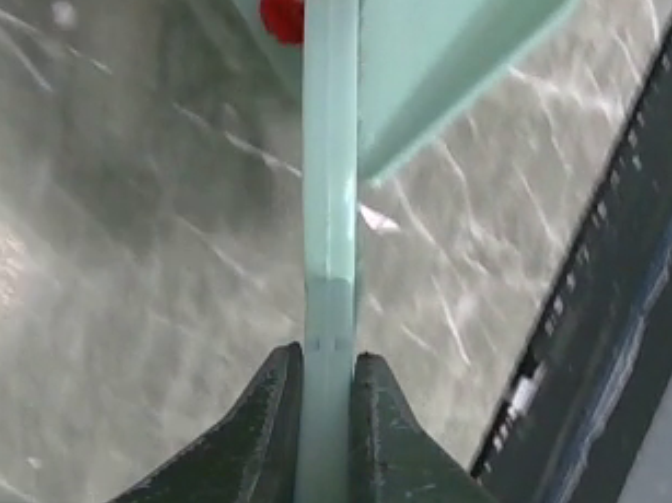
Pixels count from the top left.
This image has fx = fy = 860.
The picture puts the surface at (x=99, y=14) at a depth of 26 cm.
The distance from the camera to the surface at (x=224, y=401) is 32 cm.
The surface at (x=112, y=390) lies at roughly 29 cm from the camera.
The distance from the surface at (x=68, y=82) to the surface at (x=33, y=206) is 4 cm.
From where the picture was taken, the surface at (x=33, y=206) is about 26 cm away.
